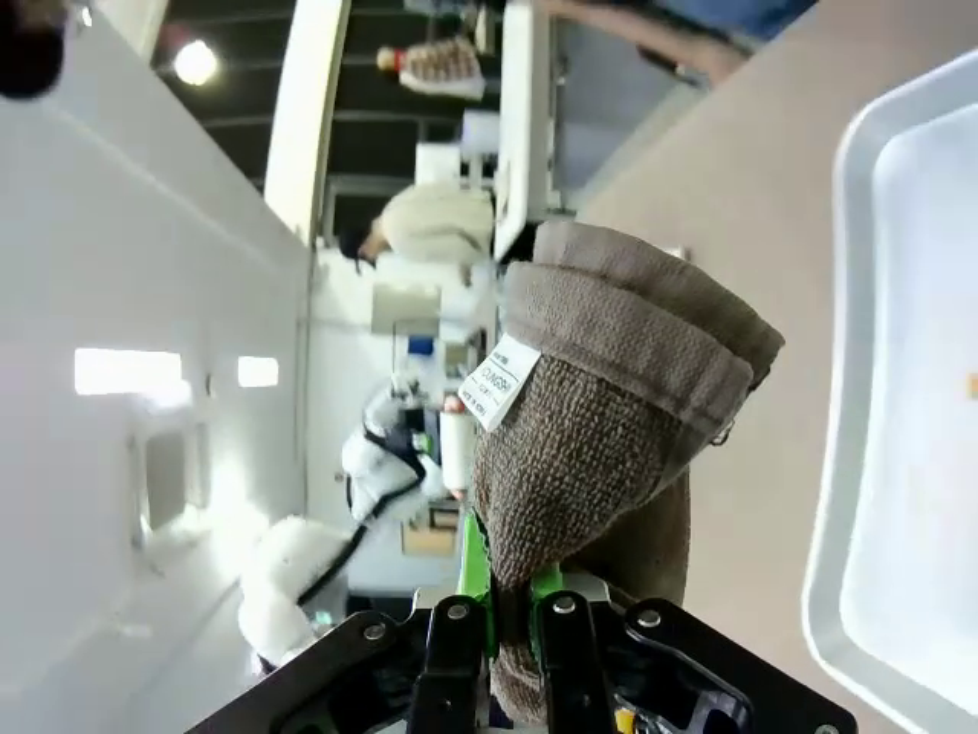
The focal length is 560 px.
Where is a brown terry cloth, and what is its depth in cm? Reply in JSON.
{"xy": [657, 355], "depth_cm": 10.7}
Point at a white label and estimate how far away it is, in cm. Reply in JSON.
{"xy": [491, 390], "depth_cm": 12.3}
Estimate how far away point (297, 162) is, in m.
5.380
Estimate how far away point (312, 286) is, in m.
5.648
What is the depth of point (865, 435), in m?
0.295
